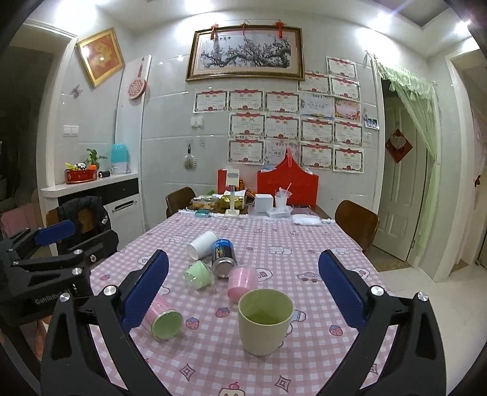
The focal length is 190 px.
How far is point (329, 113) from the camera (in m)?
1.242
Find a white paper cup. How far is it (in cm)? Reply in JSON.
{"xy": [200, 248], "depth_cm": 51.9}
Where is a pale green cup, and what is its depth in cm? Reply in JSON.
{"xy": [266, 311], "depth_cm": 27.1}
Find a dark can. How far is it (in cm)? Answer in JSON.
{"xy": [224, 260], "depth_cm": 43.3}
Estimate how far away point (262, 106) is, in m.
1.304
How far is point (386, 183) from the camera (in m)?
1.851
